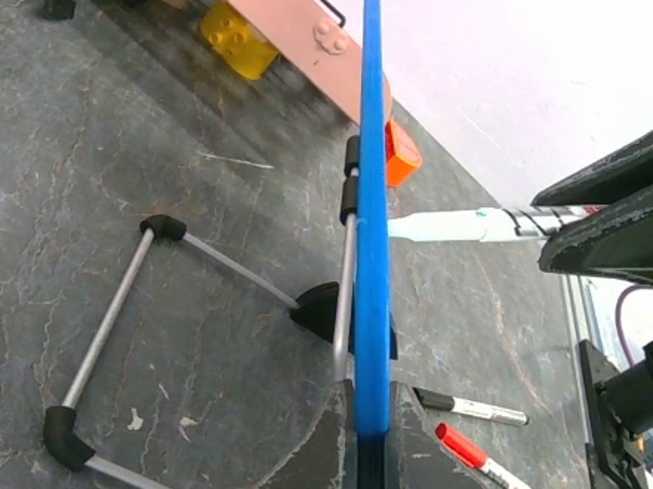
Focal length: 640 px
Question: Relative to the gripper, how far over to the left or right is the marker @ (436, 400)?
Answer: Right by 3.8 cm

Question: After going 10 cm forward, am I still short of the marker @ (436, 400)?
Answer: Yes

